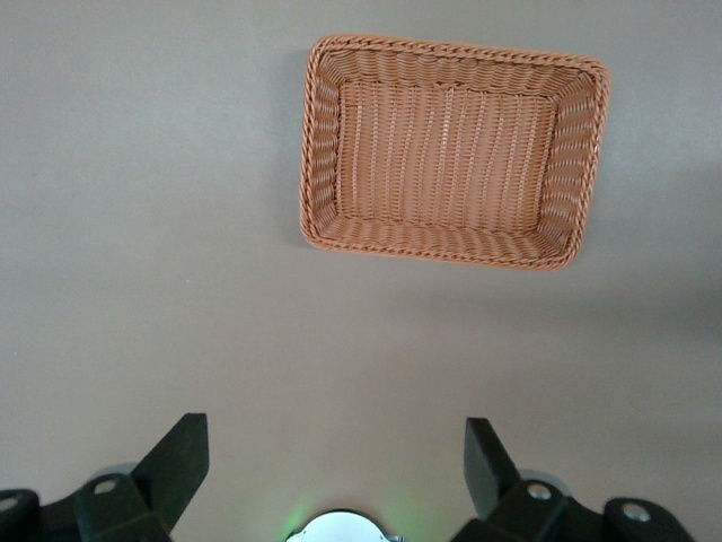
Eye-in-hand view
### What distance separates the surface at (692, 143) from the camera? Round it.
22 in

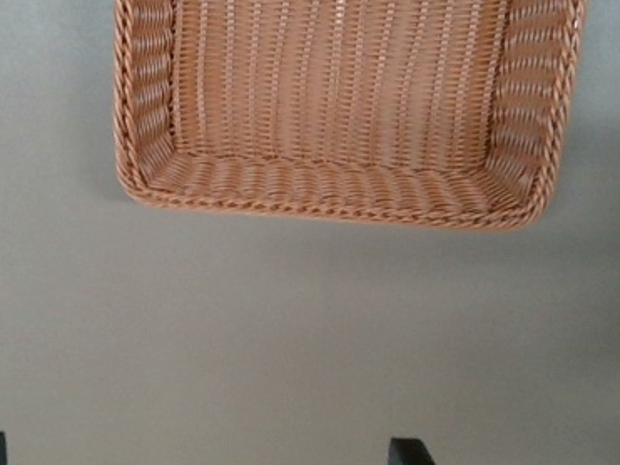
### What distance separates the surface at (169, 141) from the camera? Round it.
21 in

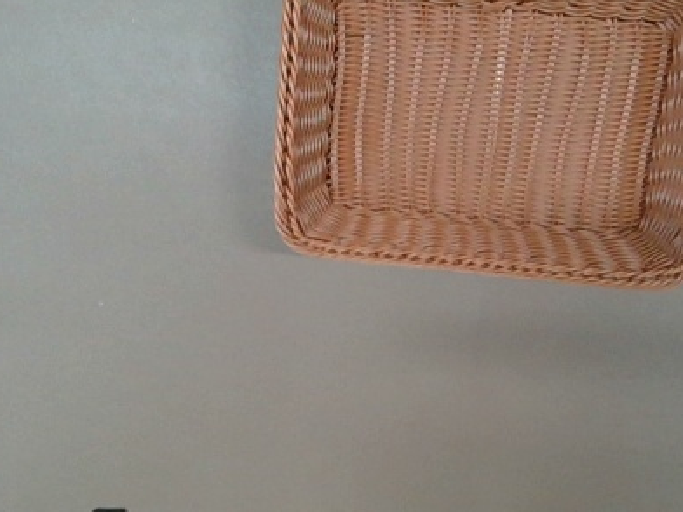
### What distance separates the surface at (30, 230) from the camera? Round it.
25 in

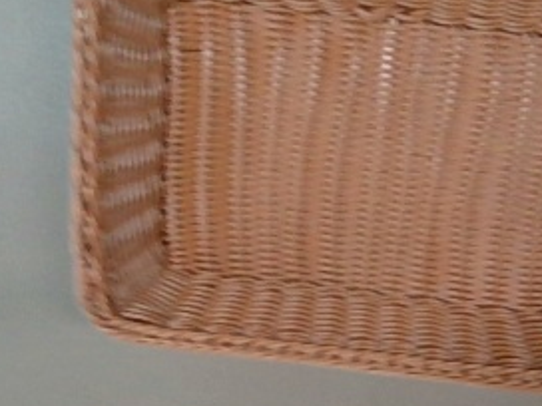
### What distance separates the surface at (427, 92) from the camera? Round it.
19 in

